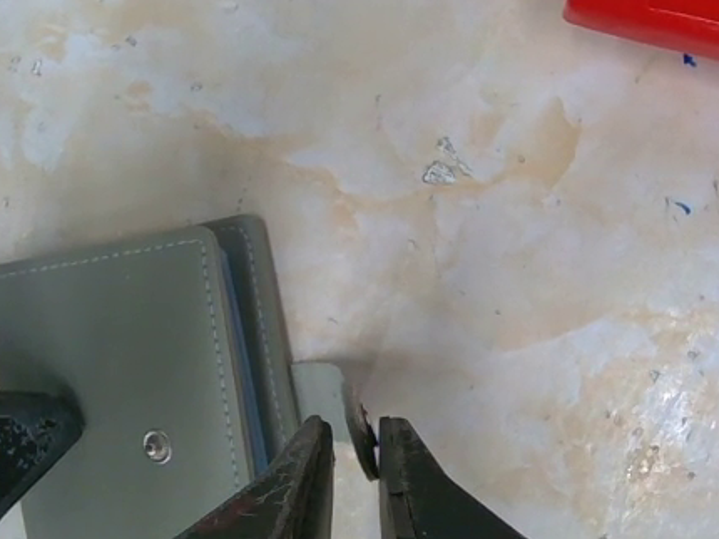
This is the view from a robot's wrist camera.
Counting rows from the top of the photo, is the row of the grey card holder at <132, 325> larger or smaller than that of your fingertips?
The row number is smaller for the grey card holder at <132, 325>.

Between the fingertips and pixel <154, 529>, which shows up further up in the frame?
The fingertips are further up in the frame.

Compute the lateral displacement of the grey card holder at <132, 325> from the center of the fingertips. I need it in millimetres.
Estimate: 57 mm left.

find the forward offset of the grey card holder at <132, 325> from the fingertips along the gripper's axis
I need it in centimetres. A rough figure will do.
4 cm ahead.

